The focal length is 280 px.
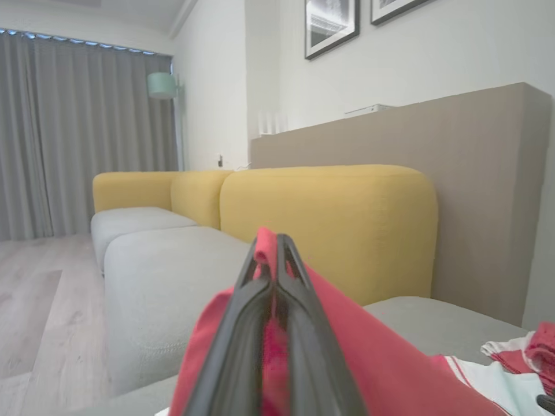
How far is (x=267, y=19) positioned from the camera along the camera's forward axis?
1.972 metres

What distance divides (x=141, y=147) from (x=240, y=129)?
1.833 meters

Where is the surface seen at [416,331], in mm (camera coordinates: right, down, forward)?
(248, 220, 496)

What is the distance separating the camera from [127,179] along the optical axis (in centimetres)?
254.6

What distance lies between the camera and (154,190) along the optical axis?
260.9cm

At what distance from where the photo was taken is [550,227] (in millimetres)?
900

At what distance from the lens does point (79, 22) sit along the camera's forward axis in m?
2.830

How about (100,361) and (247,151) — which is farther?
(247,151)

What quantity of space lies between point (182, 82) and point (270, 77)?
5.268 feet

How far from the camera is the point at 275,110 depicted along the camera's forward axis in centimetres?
205.9

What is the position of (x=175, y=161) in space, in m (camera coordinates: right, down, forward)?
(-1.274, -0.580, 3.531)

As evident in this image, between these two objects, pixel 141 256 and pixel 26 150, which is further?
pixel 26 150

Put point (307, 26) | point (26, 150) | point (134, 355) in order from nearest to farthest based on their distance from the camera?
point (134, 355) → point (307, 26) → point (26, 150)

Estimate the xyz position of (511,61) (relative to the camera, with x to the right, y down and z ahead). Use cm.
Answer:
(79.5, -50.0, 96.3)

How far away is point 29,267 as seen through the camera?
6.182ft

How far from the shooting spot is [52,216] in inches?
113.19

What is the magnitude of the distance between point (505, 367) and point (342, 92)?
1.484m

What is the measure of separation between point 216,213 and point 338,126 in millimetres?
895

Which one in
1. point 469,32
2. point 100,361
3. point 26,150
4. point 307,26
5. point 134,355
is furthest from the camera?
point 26,150

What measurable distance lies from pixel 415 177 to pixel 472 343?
50.9 cm

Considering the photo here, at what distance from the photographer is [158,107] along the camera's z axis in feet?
11.080

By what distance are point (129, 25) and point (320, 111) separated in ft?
8.924
